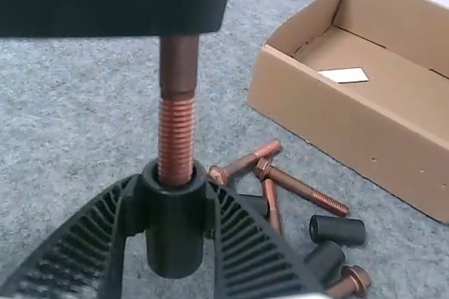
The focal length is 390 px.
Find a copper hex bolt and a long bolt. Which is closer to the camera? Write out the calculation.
Copper hex bolt: at (264, 170), depth ≈ 29.8 cm
Long bolt: at (355, 281), depth ≈ 25.2 cm
Depths: 25.2 < 29.8
Closer to the camera: long bolt
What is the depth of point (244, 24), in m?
0.450
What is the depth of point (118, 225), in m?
0.101
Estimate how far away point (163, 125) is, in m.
0.105
